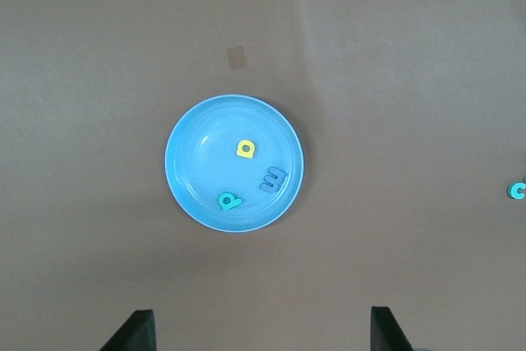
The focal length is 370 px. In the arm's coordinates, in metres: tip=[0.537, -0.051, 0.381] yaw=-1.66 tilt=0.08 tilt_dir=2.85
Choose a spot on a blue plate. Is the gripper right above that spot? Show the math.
Blue plate: at (233, 153)
Going straight down, the gripper lands at: (284, 176)
Offset right in the image ≈ -0.075 m
Offset up in the image ≈ 0.035 m
Image right, in the arm's axes = (cos(yaw), sin(yaw)) = (cos(-1.66), sin(-1.66)) = (-0.089, -0.996)
Image up, in the arm's axes = (-sin(yaw), cos(yaw)) = (0.996, -0.089)
Move = offset right × image right + offset up × image up = -0.075 × (-0.089, -0.996) + 0.035 × (0.996, -0.089) = (0.042, 0.072) m
New position = tip + move = (0.537, -0.051) + (0.042, 0.072) = (0.579, 0.021) m
Length of the move = √(0.042² + 0.072²) = 0.083 m
Lined up (within 0.02 m)? 0.083 ≥ 0.02, so no
